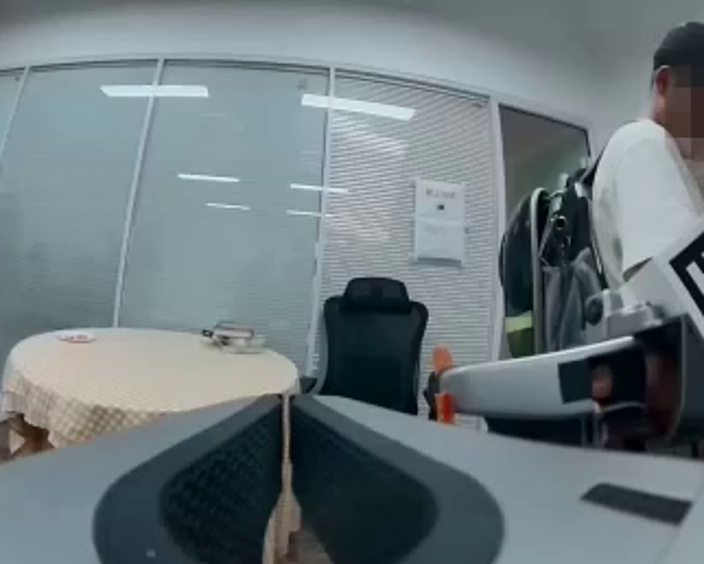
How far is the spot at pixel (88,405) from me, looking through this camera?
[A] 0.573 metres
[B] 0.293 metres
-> A
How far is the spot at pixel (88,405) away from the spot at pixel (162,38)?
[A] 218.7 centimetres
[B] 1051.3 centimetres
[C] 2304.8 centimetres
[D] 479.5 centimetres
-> A
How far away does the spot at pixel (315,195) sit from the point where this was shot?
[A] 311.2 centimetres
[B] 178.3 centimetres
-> B
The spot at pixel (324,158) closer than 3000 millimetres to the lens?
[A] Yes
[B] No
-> A
